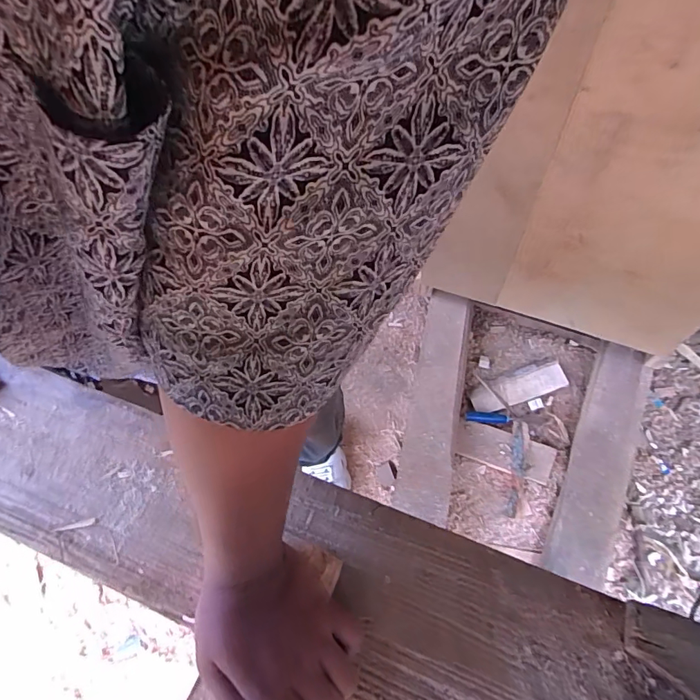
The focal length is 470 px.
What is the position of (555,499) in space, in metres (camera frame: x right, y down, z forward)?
(0.487, 0.355, 1.120)

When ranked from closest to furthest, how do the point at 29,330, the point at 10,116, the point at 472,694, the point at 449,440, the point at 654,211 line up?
the point at 10,116 → the point at 29,330 → the point at 472,694 → the point at 654,211 → the point at 449,440

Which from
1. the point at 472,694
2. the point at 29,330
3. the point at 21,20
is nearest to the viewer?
the point at 21,20

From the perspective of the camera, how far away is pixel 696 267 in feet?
2.890

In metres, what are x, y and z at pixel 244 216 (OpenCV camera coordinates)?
(-0.034, -0.043, 0.153)

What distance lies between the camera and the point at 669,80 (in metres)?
0.659

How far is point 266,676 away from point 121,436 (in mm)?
270

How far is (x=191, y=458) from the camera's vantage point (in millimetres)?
286

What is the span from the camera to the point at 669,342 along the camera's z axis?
1003 millimetres

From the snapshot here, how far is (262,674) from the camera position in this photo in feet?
1.100

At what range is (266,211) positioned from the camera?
15.2 centimetres

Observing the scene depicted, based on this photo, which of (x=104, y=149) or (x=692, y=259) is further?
(x=692, y=259)

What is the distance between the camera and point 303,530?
1.424 feet

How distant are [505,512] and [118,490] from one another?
931 millimetres

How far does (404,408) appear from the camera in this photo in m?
1.235

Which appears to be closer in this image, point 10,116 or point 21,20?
point 21,20

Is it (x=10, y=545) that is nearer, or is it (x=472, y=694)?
(x=472, y=694)

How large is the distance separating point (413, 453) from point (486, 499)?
209mm

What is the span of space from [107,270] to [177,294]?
0.086ft

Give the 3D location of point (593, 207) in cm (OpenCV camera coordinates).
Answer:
(43.8, -25.5, 84.9)

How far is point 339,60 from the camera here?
0.389ft

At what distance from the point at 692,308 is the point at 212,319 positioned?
105.3 centimetres

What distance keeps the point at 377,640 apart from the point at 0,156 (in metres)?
0.409
